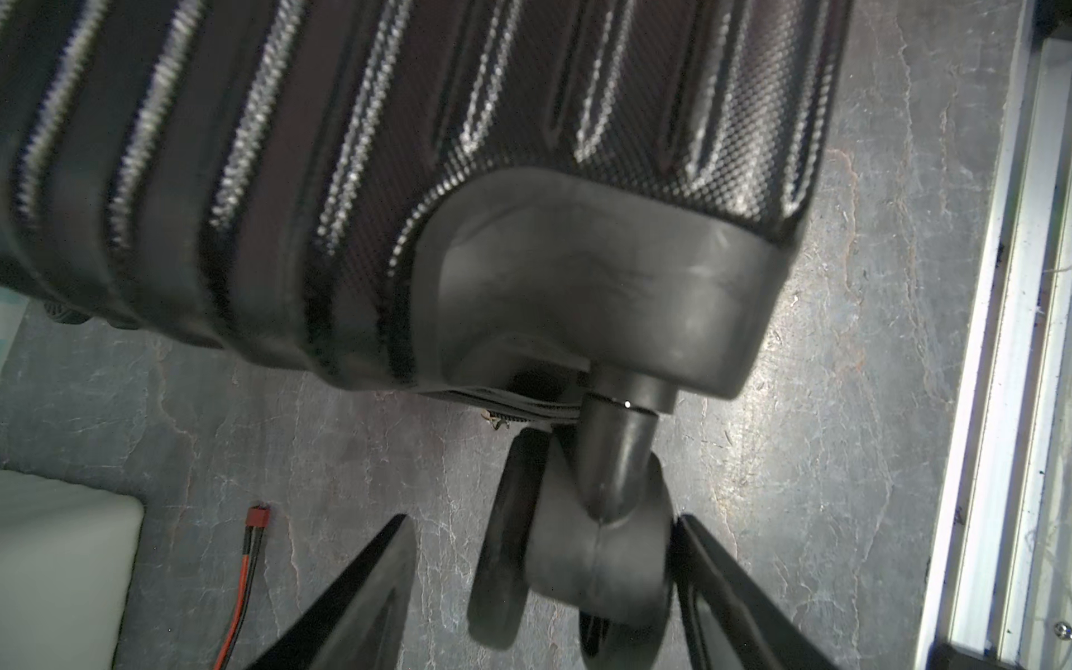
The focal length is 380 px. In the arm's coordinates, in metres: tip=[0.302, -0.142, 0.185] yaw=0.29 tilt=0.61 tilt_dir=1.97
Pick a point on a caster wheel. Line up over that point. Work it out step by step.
Caster wheel: at (598, 557)
Spot straight below the gripper: (539, 539)
Gap right in the image: about 0.014 m
Gap up in the image: about 0.004 m
Image right, in the arm's axes = (cos(yaw), sin(yaw)) = (cos(0.29), sin(0.29)) = (0.958, 0.286)
Image up, in the arm's axes = (-sin(yaw), cos(yaw)) = (-0.286, 0.958)
Move = gap right * image right + gap up * image up = 0.014 * (0.958, 0.286) + 0.004 * (-0.286, 0.958) = (0.012, 0.008) m
New position = tip + move = (0.302, -0.142) + (0.012, 0.008) = (0.314, -0.134) m
Distance to move = sqrt(0.012^2 + 0.008^2) = 0.014 m
Lined up already (within 0.02 m)? 0.014 < 0.02, so yes
